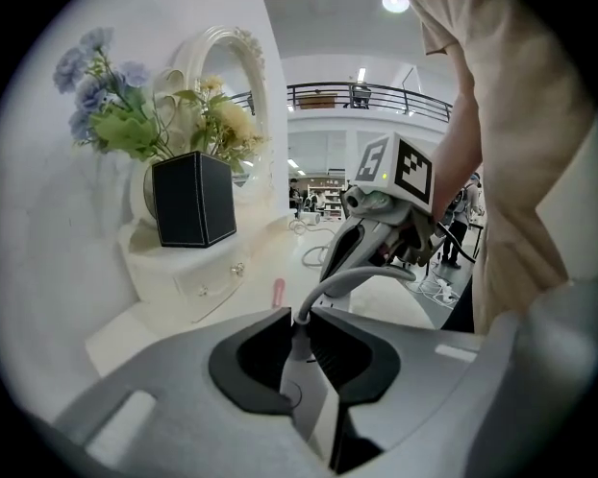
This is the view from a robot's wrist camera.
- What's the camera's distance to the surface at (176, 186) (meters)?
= 0.149
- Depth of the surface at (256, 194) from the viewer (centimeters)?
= 59.2
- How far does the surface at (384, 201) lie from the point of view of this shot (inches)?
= 5.4
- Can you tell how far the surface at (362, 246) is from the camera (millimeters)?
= 151
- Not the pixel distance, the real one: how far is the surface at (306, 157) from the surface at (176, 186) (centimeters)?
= 424.9
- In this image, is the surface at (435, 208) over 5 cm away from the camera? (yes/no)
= yes
